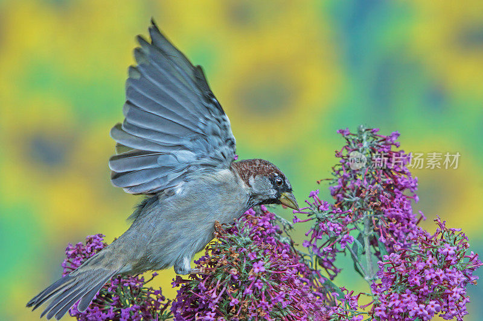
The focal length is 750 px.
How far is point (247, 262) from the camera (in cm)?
29.8
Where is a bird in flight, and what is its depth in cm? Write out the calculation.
Location: (169, 177)
Opposite edges: (83, 309), (201, 68)
Apparent size = √((201 − 83)² + (309 − 68)²) = 268 px
Physical size ≈ 13.0 cm
Distance = focal length × physical size ÷ apparent size = 750 × 13.0 ÷ 268 = 36.4 cm
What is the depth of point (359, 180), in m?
0.328
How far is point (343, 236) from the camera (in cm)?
31.7
